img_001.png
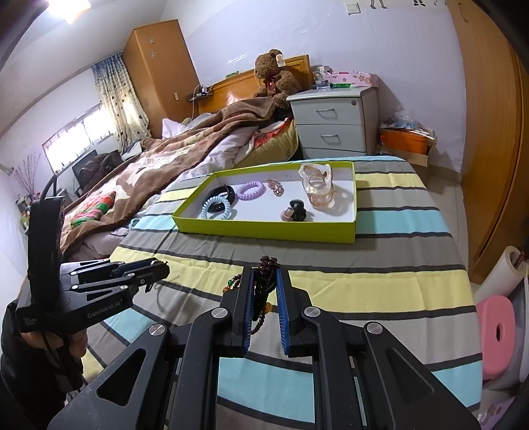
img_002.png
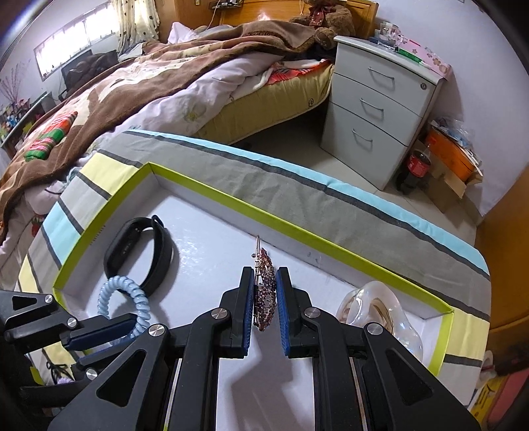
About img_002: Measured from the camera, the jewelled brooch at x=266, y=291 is 0.115 m away.
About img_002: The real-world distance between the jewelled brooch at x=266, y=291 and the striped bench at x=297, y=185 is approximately 0.101 m.
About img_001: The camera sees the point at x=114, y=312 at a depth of 0.120 m.
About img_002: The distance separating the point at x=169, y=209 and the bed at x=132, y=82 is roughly 0.780 m.
